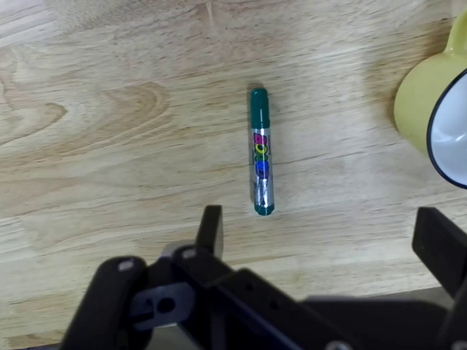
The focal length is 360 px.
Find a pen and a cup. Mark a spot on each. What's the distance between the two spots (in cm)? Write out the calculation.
Pen: at (262, 155), depth ≈ 32.0 cm
Cup: at (419, 102), depth ≈ 26.1 cm
Difference in the image plane ≈ 11.9 cm
Depth difference = 32.0 - 26.1 = 5.9 cm
Total distance = sqrt(difference in the image plane^2 + depth difference^2) = sqrt(11.9^2 + 5.9^2) = 13.3 cm
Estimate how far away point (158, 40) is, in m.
0.301
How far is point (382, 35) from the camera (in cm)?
29.7
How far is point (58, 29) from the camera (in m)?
0.299
